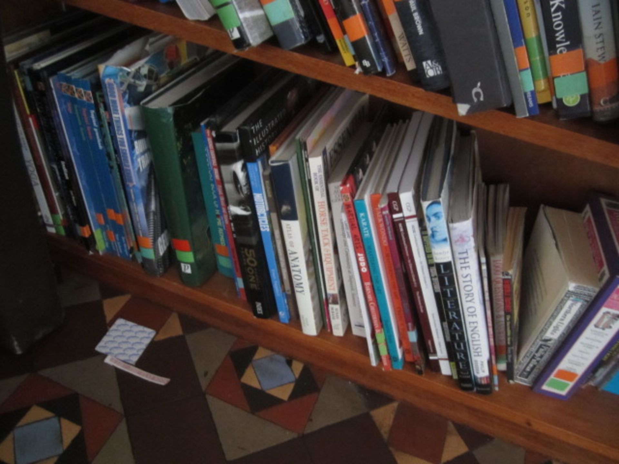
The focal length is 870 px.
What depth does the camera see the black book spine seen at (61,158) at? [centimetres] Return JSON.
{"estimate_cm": 128.7}

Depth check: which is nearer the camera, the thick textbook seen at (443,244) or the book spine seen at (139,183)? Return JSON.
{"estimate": "thick textbook"}

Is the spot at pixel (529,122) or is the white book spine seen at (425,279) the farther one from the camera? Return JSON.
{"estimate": "white book spine seen at (425,279)"}

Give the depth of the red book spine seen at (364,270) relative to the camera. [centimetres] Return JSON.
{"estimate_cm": 110.6}

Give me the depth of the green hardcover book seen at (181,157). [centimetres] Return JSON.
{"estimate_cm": 116.0}

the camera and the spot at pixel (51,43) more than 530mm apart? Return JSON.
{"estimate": true}

